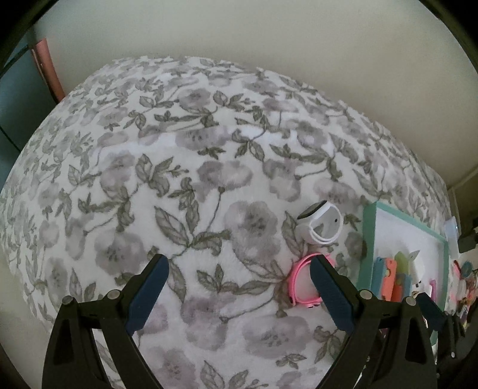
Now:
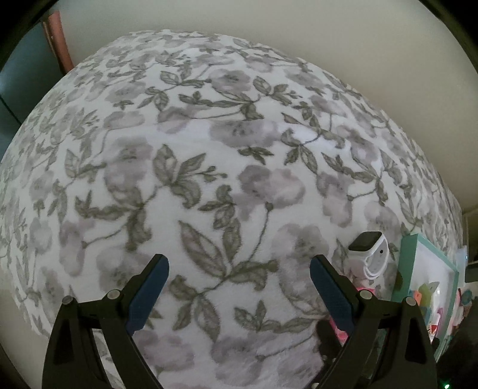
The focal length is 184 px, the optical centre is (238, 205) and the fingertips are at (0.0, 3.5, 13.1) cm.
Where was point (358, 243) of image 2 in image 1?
[305, 212]
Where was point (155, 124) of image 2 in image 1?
[136, 139]
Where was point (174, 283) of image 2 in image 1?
[150, 253]
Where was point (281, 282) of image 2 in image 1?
[235, 248]
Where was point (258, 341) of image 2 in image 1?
[220, 302]
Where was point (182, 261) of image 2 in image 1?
[156, 234]
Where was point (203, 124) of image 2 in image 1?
[171, 135]
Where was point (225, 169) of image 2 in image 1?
[187, 166]
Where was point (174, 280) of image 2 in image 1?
[150, 250]
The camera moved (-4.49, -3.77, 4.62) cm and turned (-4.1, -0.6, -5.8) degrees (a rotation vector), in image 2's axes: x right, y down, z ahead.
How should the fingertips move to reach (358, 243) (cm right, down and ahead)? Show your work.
Match in image 1: (305, 212)
Lens distortion: too large to triangulate
Estimated depth ~ 15.8 cm
Right of the camera ~ 12.5 cm
Down from the camera ~ 3.9 cm
From the fingertips = (right, down, depth) - fingertips = (12.5, 3.9, 15.8) - (0.0, 3.5, 13.1) = (12.5, 0.4, 2.7) cm
If I closed now, would that point be between the fingertips? no
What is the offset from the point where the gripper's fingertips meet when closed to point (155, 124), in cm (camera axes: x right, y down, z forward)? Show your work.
Match in image 1: (136, 139)
Lens distortion: too large to triangulate
Estimated depth ~ 18.6 cm
Right of the camera ~ -9.8 cm
Down from the camera ~ -9.6 cm
From the fingertips = (right, down, depth) - fingertips = (-9.8, -9.6, 18.6) - (0.0, 3.5, 13.1) = (-9.8, -13.1, 5.5) cm
If I closed now, would that point be between the fingertips? no
